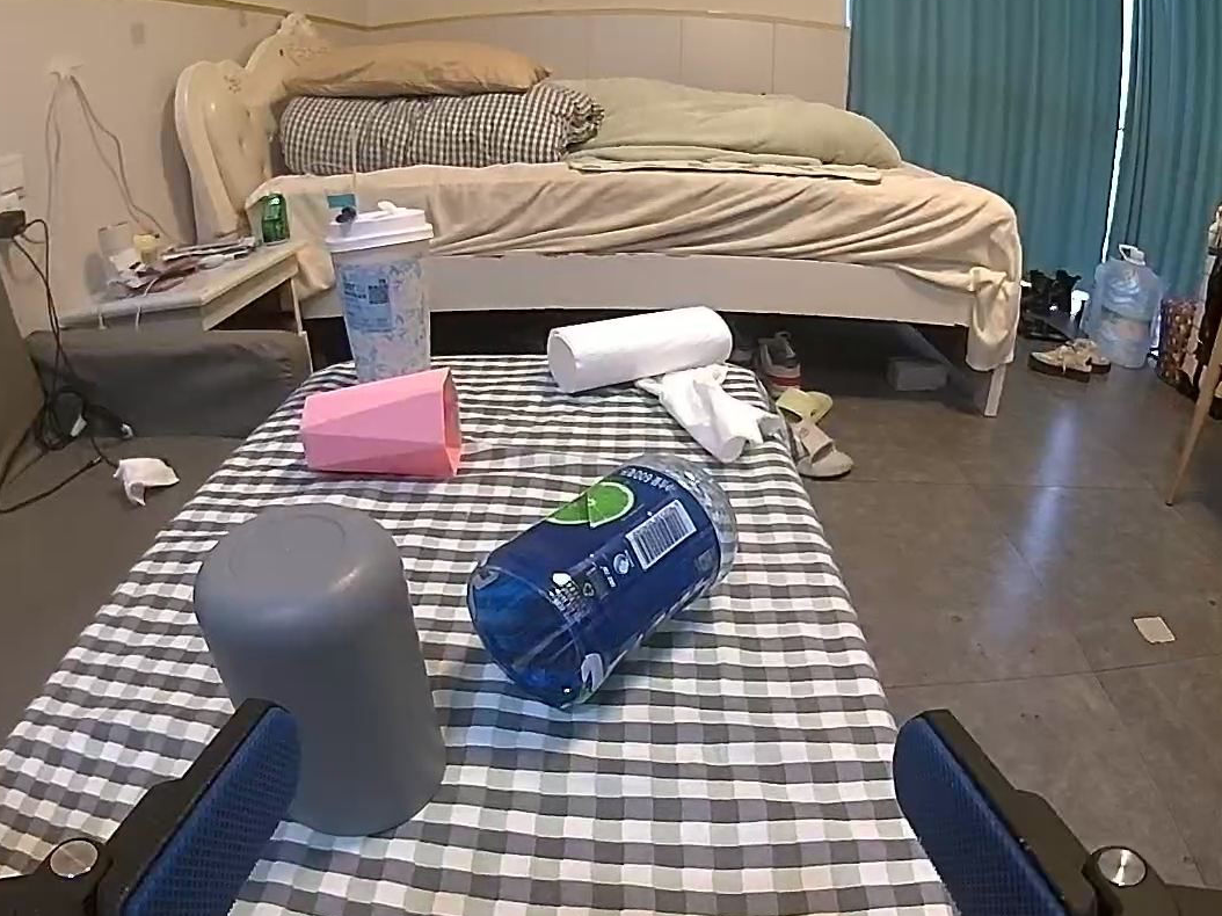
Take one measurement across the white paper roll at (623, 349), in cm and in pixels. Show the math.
Actual size ≈ 15.0 cm
Opposite edges: (548, 364), (729, 329)
Apparent size = √((729 − 548)² + (364 − 329)²) = 184 px
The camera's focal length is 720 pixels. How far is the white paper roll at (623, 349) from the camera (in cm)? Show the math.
Depth = focal length × actual size / apparent size = 720 × 15.0 / 184 = 58.7 cm
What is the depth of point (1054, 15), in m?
2.34
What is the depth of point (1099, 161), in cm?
269.5
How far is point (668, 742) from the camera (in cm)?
26.5
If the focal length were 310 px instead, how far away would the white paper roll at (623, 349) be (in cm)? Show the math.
Depth = focal length × actual size / apparent size = 310 × 15.0 / 184 = 25.3 cm
